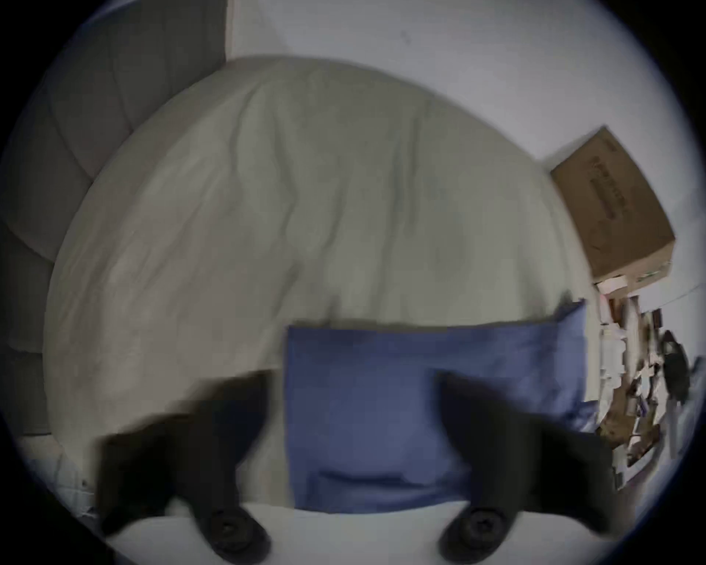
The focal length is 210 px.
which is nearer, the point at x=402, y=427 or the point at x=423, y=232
the point at x=402, y=427
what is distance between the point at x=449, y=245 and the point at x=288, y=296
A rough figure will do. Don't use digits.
eighteen centimetres
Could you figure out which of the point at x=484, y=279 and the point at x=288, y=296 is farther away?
the point at x=484, y=279
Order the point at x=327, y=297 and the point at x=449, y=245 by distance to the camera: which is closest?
the point at x=327, y=297
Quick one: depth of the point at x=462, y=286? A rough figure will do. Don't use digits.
twenty-one centimetres
